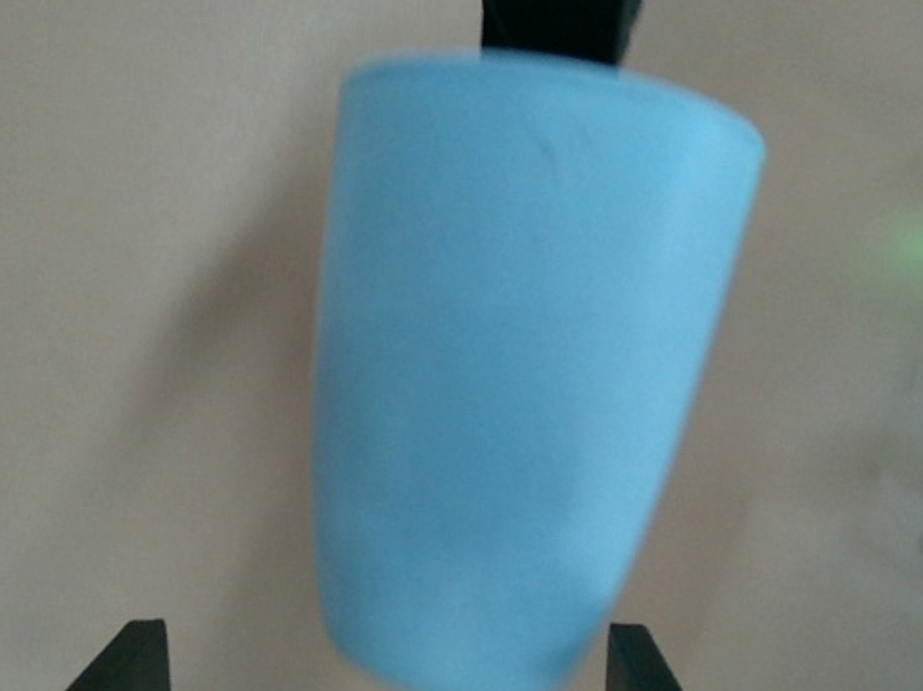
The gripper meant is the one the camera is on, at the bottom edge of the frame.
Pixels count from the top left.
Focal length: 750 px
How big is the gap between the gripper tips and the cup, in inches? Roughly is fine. 3 inches
